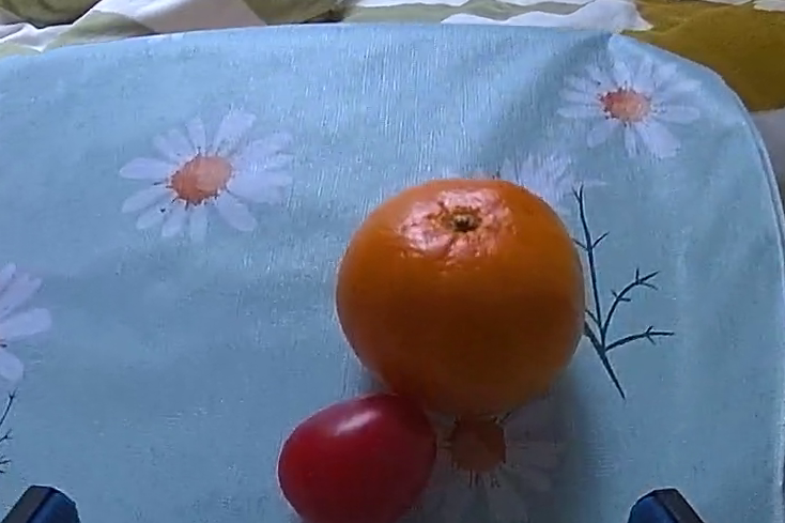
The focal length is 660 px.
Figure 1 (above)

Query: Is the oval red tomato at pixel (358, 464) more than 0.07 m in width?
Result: No.
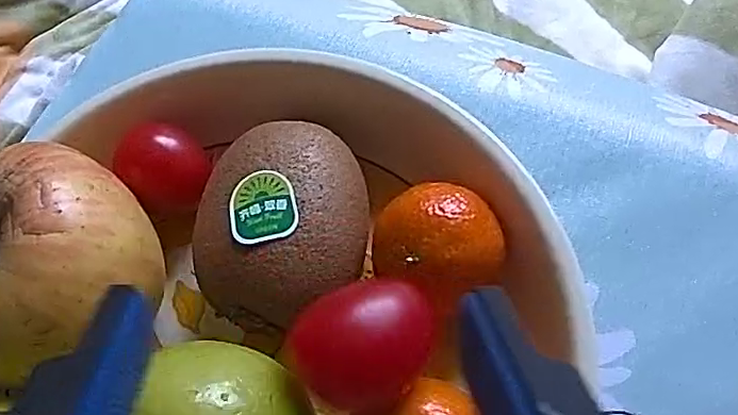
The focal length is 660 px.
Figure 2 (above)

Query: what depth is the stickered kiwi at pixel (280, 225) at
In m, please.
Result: 0.166
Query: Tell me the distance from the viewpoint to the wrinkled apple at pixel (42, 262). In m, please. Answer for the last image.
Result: 0.149
